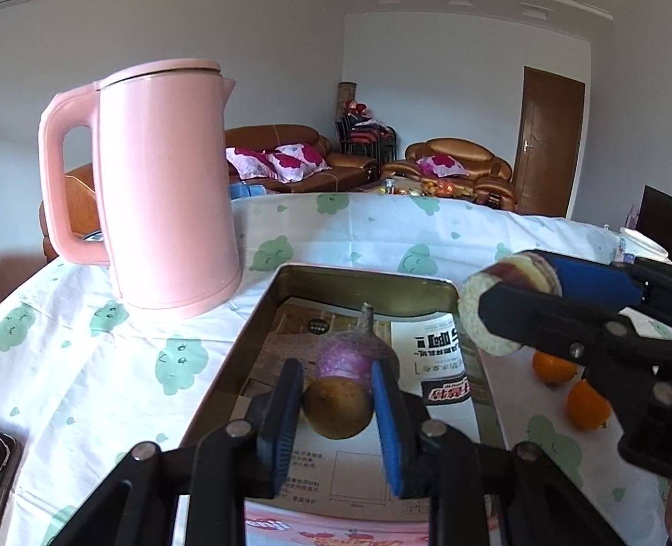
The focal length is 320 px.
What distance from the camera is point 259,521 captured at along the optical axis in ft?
0.318

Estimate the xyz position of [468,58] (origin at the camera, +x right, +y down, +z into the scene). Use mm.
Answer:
(1750, -2900, 3253)

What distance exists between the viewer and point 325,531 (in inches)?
3.71

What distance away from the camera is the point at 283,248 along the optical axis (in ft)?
1.254

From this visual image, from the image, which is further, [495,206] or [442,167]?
[442,167]

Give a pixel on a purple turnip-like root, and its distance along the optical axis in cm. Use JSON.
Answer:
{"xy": [354, 354], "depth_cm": 17.1}

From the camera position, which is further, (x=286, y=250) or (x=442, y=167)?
(x=442, y=167)

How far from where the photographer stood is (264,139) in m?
2.817

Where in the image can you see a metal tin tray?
(262, 327)

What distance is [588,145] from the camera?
2859mm

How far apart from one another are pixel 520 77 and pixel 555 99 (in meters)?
0.541

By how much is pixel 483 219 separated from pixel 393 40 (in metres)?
4.569

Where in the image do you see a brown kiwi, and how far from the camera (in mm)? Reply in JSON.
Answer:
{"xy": [338, 408], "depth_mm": 106}

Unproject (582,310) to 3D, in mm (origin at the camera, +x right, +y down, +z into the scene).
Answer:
(71, 10, 71)

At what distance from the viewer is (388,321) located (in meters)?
0.275

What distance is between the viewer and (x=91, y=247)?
0.234m

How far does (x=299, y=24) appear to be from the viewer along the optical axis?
3014 millimetres

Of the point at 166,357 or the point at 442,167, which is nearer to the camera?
the point at 166,357

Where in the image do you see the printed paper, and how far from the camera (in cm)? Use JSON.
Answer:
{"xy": [442, 348], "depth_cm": 23.6}

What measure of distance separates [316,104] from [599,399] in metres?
4.349

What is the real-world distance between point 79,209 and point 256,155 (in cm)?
162.4
